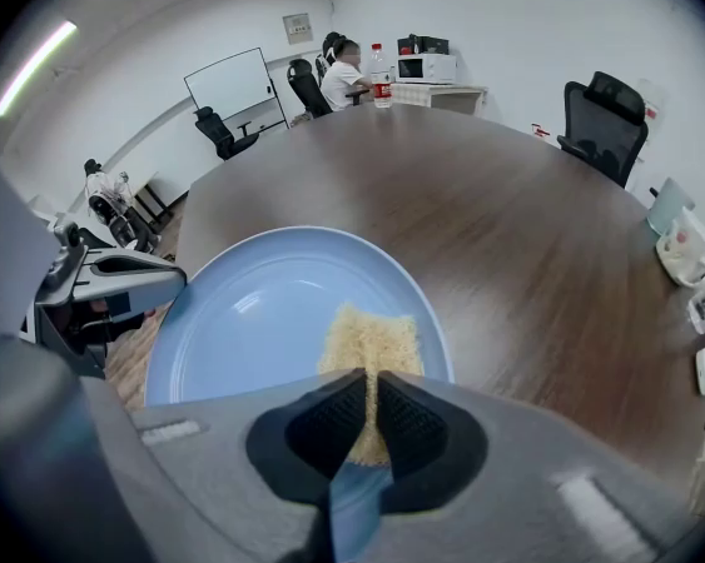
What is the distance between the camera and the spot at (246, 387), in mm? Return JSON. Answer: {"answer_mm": 132}
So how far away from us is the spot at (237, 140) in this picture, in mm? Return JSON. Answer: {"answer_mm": 2336}
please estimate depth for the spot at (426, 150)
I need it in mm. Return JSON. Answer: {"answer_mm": 279}
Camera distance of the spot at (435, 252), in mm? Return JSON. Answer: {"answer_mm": 165}
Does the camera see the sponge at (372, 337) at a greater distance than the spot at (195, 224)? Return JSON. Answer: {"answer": false}
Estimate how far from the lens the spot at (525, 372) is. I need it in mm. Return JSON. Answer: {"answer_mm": 97}
